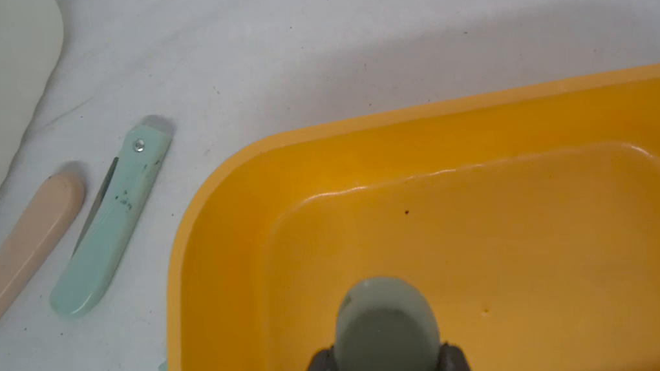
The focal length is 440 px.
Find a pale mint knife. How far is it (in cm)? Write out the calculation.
Position in the image: (83, 285)
Opposite edges: (91, 208), (133, 227)
Size in the image = √((133 - 91)² + (227 - 208)²) = 46 px
Actual size ≈ 2.4 cm
Distance = focal length · actual size / size in the image = 440 · 2.4 / 46 = 23.0 cm
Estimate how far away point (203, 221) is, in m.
0.163
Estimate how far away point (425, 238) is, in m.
0.212
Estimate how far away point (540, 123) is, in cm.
18.6
